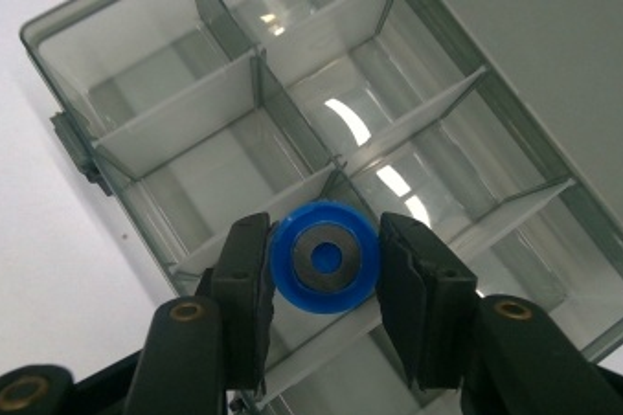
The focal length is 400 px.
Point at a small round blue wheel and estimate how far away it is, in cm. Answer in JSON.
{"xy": [324, 252], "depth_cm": 9.1}
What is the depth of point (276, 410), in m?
0.16
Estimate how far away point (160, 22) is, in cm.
16.5
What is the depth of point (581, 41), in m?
0.18
